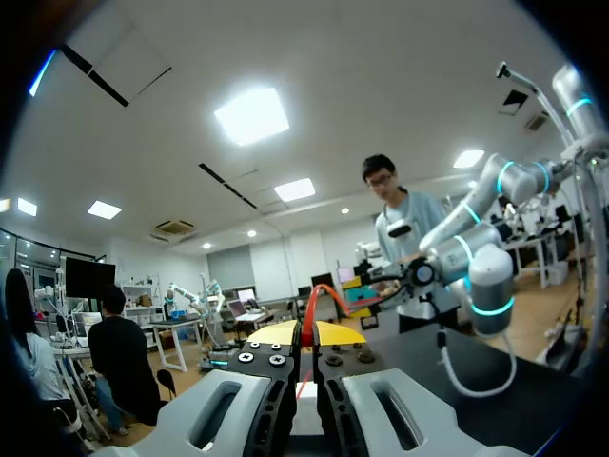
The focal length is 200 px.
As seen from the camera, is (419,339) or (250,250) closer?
(419,339)

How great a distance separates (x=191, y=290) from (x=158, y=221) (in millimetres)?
2645

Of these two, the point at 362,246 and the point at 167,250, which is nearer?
the point at 362,246

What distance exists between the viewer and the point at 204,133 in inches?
65.32

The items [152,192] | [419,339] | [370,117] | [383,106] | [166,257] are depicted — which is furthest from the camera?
[166,257]

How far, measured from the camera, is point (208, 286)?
10.337ft

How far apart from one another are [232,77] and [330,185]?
2.568 metres

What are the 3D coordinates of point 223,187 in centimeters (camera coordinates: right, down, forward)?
(-127.3, -71.7, 274.9)

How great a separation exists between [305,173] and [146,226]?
329.5 centimetres

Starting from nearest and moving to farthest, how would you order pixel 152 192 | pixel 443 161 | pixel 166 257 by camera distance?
pixel 152 192, pixel 443 161, pixel 166 257

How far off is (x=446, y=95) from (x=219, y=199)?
3.599 metres

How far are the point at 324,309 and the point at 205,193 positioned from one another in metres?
3.771

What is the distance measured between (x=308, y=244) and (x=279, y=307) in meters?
1.832

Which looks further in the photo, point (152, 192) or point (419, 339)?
point (152, 192)

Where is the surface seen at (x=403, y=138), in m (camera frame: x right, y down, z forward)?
(1.328, -1.354, 2.366)

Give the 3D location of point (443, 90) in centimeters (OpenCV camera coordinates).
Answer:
(150.5, -161.2, 142.4)

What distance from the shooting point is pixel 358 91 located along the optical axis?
1551mm

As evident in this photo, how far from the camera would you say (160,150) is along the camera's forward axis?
1618 mm

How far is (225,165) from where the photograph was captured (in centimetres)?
227.2

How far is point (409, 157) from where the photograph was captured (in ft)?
9.486

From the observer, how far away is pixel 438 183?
3.700 meters

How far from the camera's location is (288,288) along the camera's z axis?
201.12 inches

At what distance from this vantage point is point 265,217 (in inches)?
163.52
